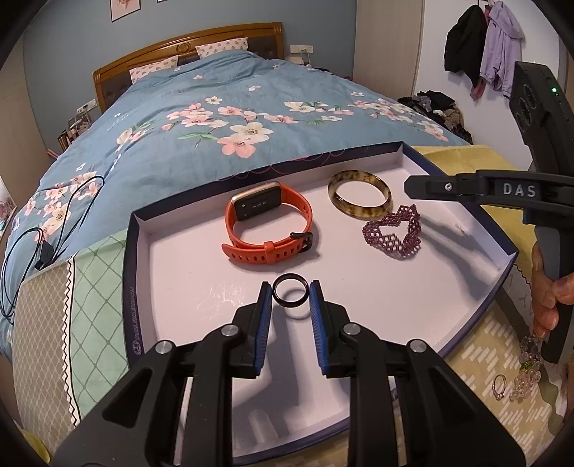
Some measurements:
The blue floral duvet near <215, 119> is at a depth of 486 mm.
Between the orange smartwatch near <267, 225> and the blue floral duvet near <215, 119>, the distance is 447 mm.
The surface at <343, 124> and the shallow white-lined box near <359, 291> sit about 505 mm from each other.
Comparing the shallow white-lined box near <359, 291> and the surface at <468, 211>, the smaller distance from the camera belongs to the shallow white-lined box near <359, 291>.
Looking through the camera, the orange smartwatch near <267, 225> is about 180 mm away.
